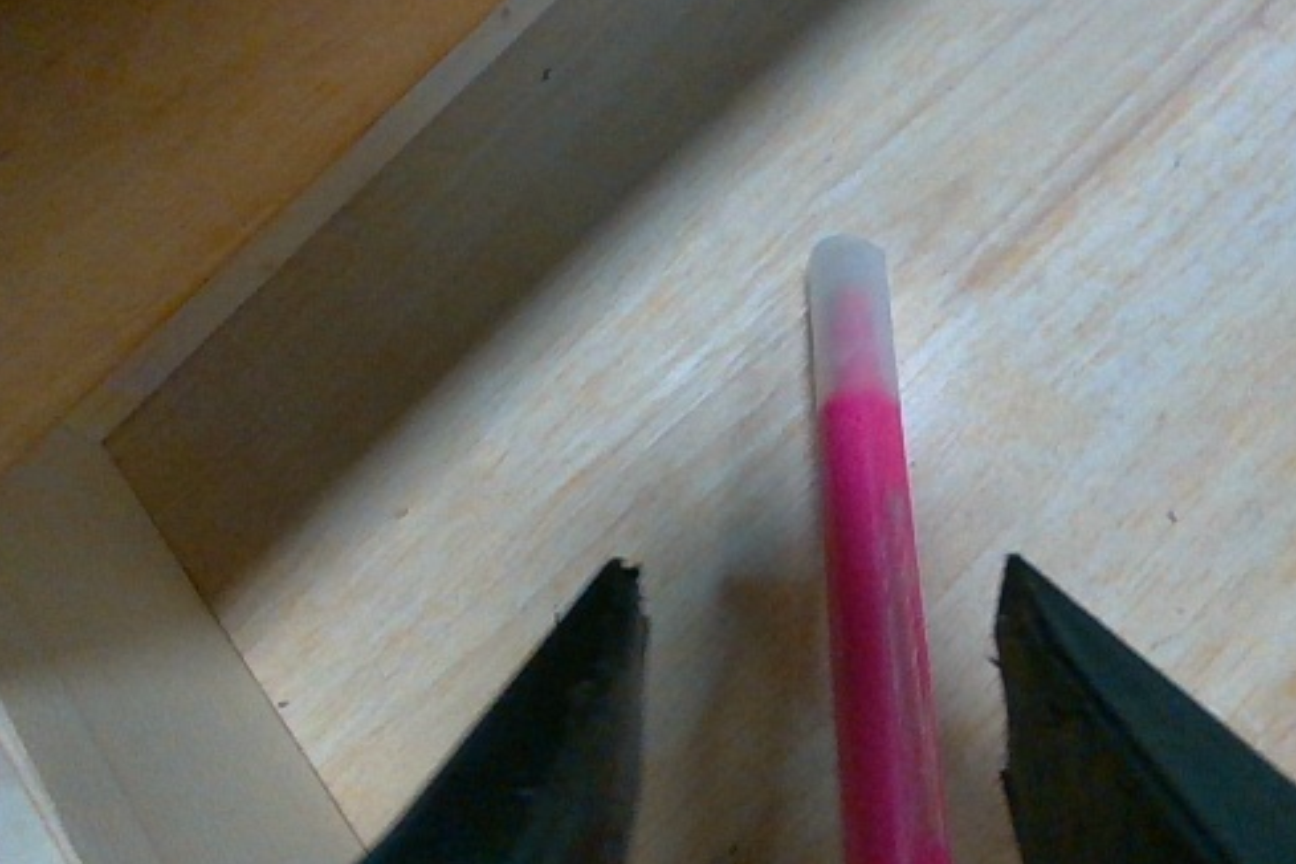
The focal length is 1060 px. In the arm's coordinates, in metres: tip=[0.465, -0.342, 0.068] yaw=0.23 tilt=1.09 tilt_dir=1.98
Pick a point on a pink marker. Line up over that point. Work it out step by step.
Pink marker: pixel (881, 751)
Where the gripper would land: (900, 764)
Offset right in the picture ≈ -0.003 m
Offset up in the picture ≈ 0.002 m
Picture right, in the arm's axes = (cos(yaw), sin(yaw)) = (cos(0.23), sin(0.23)) = (0.974, 0.228)
Picture up, in the arm's axes = (-sin(yaw), cos(yaw)) = (-0.228, 0.974)
Move = offset right * picture right + offset up * picture up = -0.003 * (0.974, 0.228) + 0.002 * (-0.228, 0.974) = (-0.003, 0.001) m
Goal = tip + move = (0.465, -0.342) + (-0.003, 0.001) = (0.462, -0.341) m
Length of the move = sqrt((-0.003)^2 + 0.001^2) = 0.003 m
Lined up before the move (within 0.02 m)? 0.003 < 0.02, so yes
